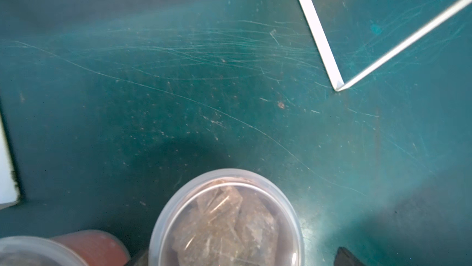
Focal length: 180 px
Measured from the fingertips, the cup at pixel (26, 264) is 9.7 centimetres away.
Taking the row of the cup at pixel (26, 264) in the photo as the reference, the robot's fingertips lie above it.
